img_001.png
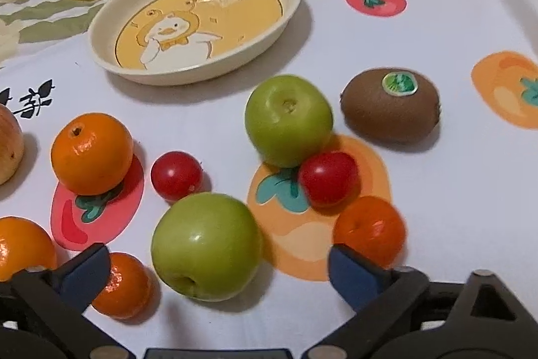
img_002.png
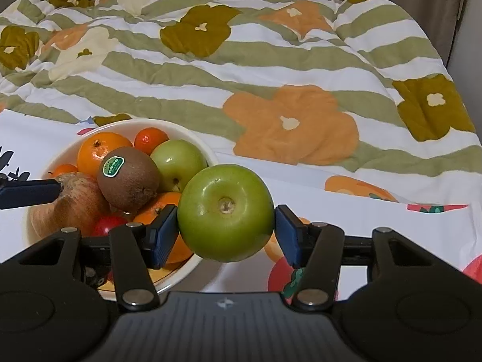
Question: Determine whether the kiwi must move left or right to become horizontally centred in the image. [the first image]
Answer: left

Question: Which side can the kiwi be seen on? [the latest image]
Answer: left

